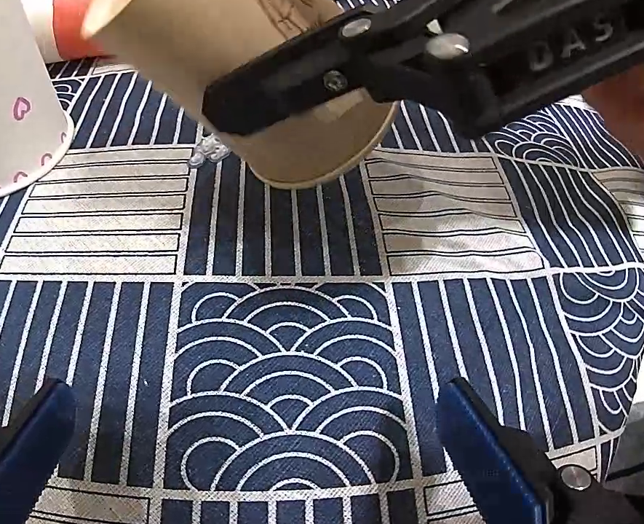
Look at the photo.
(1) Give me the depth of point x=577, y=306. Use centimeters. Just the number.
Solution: 17.0
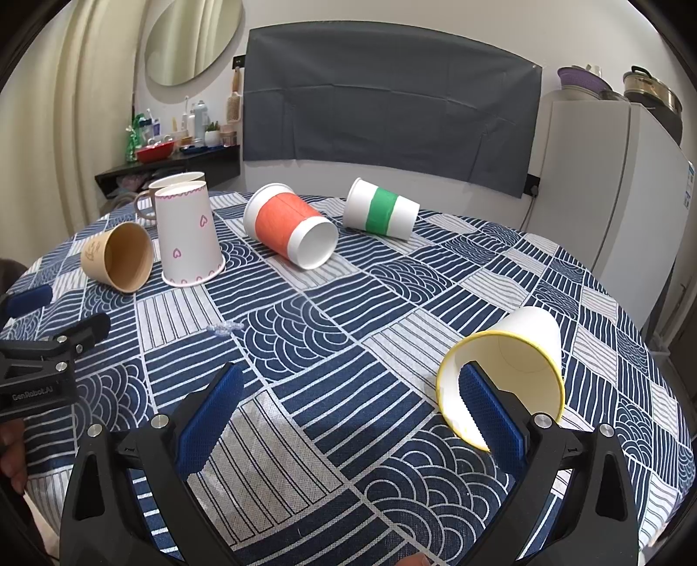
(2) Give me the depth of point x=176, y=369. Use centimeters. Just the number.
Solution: 15.2
